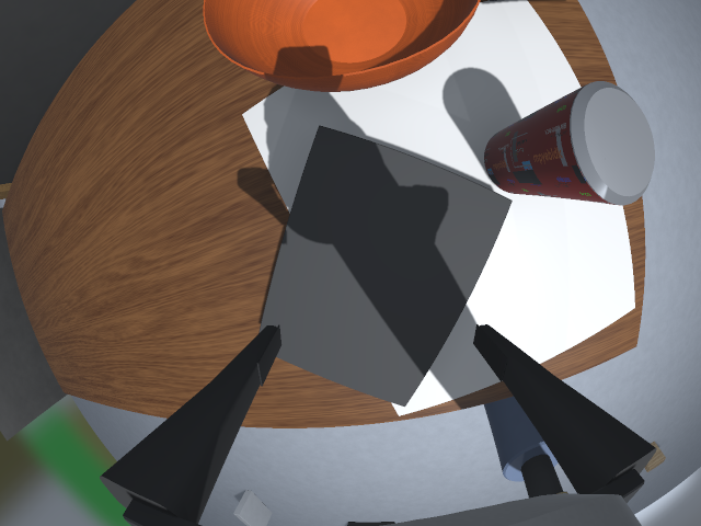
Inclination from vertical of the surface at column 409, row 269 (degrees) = 90
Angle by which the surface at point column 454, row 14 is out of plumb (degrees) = 32
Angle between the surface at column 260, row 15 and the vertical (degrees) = 37
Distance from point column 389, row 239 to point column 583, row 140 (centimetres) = 14
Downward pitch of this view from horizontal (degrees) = 72
